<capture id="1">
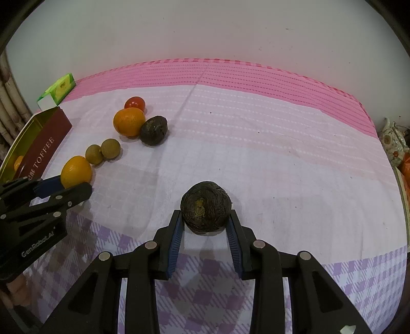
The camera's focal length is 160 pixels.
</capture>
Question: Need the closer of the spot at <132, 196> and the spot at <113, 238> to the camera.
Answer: the spot at <113, 238>

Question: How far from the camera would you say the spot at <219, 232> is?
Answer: about 12.1 centimetres

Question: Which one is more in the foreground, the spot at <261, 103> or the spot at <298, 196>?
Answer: the spot at <298, 196>

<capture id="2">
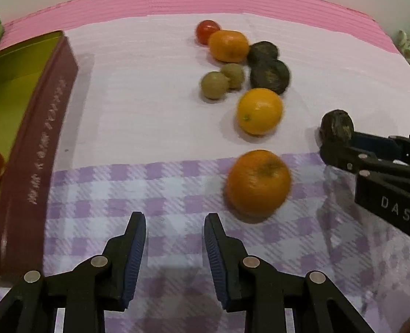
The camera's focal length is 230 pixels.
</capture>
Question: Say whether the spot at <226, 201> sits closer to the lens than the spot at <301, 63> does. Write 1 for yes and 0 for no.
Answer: 1

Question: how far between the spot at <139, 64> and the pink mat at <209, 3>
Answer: about 20.1 centimetres

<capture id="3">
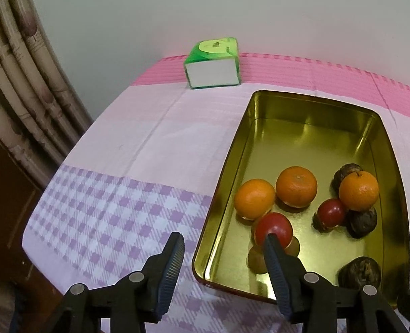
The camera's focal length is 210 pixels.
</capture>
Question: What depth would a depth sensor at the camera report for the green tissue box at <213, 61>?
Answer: about 33.2 centimetres

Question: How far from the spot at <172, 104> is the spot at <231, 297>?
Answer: about 31.5 centimetres

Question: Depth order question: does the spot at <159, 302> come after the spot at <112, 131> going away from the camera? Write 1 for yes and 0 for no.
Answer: 0

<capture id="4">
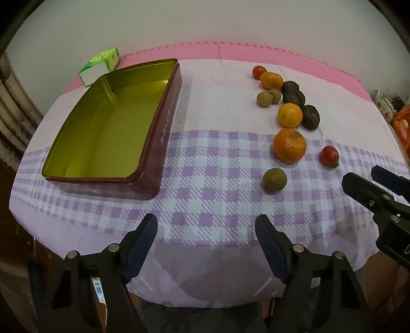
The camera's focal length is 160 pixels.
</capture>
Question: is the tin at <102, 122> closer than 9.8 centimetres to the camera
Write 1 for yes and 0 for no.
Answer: 0

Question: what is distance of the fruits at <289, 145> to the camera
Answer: about 15.3 centimetres

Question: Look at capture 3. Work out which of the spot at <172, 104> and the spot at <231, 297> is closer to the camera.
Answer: the spot at <231, 297>

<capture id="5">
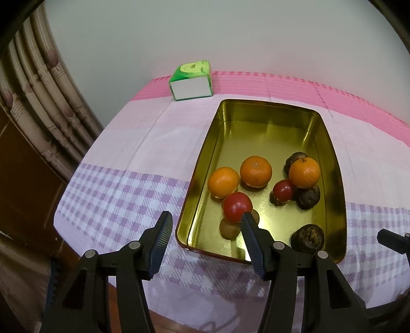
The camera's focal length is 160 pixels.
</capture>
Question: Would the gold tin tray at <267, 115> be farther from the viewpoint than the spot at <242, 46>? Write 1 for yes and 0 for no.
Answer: 0

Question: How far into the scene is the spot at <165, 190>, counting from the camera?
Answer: about 22.2 centimetres

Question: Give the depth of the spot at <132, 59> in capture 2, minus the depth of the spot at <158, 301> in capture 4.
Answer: 10.4 centimetres

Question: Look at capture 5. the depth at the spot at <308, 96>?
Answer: about 31.3 centimetres

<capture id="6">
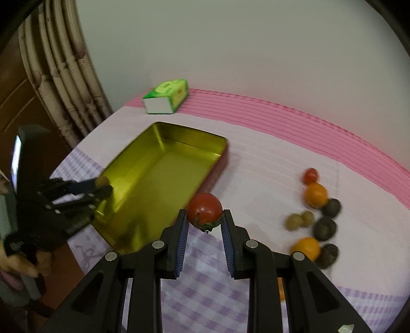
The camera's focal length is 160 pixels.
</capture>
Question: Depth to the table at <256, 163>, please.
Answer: about 27.9 centimetres

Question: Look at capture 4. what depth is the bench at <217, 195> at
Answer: about 16.0 centimetres

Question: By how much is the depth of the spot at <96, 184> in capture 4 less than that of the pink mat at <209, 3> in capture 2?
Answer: 17.8 centimetres

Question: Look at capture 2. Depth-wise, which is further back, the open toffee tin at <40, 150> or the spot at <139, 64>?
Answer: the spot at <139, 64>

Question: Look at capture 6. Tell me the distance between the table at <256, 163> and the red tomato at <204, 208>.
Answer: about 20.0 centimetres

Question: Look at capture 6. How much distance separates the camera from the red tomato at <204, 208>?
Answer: about 10.9 centimetres

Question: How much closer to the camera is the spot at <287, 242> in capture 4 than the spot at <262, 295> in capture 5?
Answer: 5.1 centimetres

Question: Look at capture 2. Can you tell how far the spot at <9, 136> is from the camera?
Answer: about 15.6 centimetres

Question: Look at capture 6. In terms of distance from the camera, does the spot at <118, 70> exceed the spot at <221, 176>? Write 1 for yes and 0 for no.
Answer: 1

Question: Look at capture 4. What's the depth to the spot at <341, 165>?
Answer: about 16.8 centimetres

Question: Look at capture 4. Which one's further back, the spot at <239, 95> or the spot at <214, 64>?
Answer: the spot at <214, 64>

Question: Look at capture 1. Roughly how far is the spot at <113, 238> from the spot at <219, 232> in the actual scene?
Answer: about 9.4 centimetres

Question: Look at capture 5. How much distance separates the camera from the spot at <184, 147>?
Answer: about 26.4 centimetres

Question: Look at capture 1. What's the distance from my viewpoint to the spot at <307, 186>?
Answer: about 14.0 centimetres

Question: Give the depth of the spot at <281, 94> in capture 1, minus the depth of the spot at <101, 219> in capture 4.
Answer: 8.3 centimetres

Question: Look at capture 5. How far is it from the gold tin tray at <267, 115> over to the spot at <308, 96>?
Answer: about 19.5 centimetres

